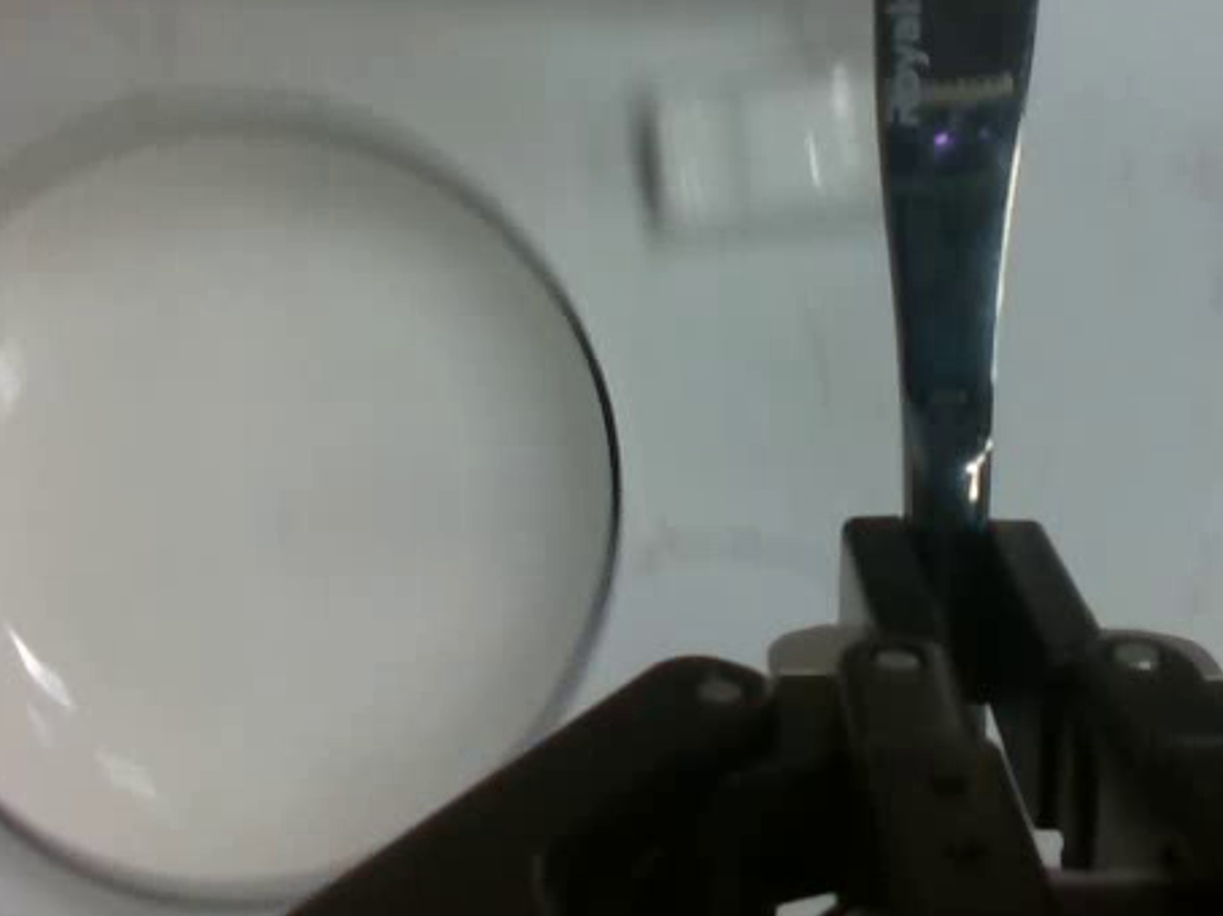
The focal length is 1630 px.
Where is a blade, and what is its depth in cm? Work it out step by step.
Pixel: (951, 71)
Edge pixels: (878, 95), (1024, 95)
Size in pixels = 1024 - 878 = 146 px
Real size ≈ 1.5 cm
Distance = focal length · real size / size in pixels = 1630 · 1.5 / 146 = 16.7 cm
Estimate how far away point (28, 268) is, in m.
0.400
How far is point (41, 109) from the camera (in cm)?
42.0
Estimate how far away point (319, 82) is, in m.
0.421
